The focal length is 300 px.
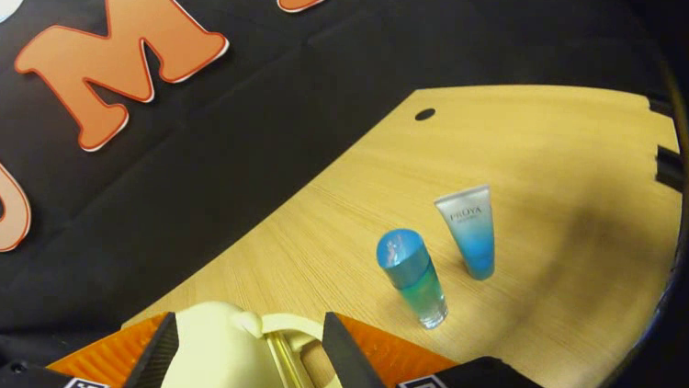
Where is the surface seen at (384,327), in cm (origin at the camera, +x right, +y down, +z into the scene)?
(5.9, 17.6, 31.8)

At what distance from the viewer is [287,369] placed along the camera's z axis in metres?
0.238

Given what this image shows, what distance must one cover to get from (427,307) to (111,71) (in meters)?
0.711

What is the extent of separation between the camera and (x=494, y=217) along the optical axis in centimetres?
36.4

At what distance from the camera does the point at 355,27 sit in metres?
0.717

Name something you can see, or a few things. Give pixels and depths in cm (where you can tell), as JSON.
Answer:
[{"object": "blue bottle", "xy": [412, 278], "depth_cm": 22.5}, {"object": "blue-and-white tube", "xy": [469, 231], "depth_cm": 26.3}, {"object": "wooden table", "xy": [534, 130]}]

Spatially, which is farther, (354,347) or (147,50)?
(147,50)

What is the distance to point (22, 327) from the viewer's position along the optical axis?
0.364 metres

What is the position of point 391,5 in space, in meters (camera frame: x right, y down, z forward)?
(0.189, -0.591, 0.676)

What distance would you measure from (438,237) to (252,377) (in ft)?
0.989

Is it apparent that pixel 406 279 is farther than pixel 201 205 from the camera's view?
No

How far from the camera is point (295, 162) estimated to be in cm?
74.8

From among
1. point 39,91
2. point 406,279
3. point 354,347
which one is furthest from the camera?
point 39,91

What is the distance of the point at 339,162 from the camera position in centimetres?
79.0

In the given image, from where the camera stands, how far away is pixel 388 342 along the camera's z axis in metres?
0.114

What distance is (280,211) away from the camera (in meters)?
0.735

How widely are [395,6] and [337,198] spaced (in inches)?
24.69

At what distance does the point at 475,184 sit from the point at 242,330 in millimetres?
396
